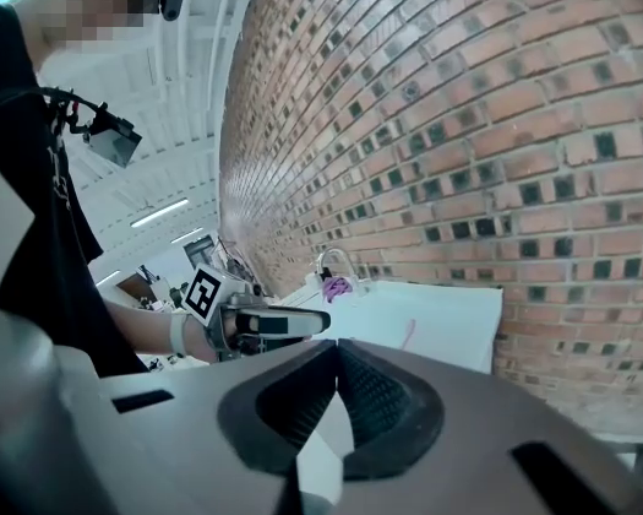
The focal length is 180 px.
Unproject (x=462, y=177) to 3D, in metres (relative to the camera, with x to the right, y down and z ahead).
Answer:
(0.322, -0.186, 0.338)

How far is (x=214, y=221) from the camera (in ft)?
17.666

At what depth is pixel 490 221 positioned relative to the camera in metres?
0.326

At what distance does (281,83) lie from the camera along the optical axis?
0.650m

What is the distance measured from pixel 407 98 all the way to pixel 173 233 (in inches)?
247.90

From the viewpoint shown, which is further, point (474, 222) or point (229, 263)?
point (229, 263)

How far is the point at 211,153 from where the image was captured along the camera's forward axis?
9.151ft

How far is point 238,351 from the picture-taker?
0.213 metres

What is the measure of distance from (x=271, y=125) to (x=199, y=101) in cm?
168.3

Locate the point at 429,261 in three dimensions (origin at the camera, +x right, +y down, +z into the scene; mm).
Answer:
(332, 14, 518)

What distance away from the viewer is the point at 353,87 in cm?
43.0

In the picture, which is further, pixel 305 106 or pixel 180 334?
pixel 305 106

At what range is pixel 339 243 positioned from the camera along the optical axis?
0.862 metres

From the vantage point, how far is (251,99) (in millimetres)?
909

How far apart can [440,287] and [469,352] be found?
0.248 meters

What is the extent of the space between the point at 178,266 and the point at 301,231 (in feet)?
19.475

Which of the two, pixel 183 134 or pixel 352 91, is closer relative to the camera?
pixel 352 91
